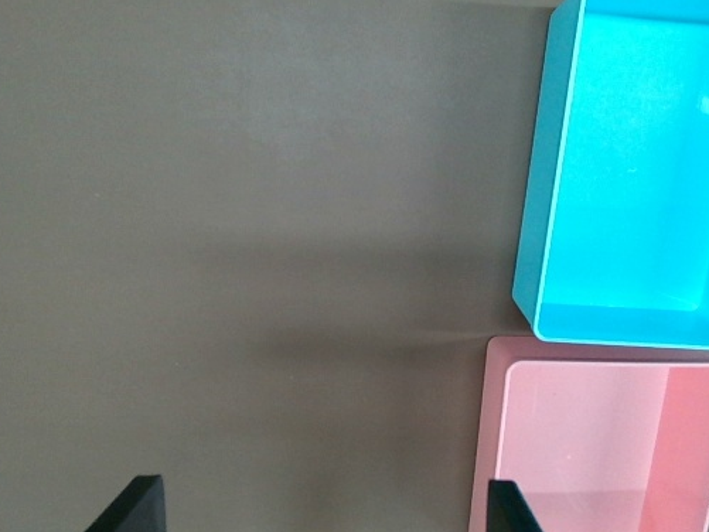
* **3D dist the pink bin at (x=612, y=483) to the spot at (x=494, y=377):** 10 inches
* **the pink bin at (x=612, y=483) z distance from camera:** 26 inches
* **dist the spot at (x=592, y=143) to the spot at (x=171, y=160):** 17 inches
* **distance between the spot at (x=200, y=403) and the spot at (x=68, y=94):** 14 inches
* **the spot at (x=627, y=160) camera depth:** 23 inches
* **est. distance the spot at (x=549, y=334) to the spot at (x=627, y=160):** 8 inches
